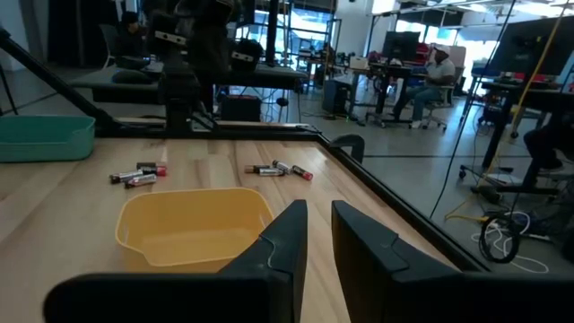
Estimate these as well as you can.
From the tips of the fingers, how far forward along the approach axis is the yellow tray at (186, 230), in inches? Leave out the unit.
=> 8.7
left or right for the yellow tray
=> left
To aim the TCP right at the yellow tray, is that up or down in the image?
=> down
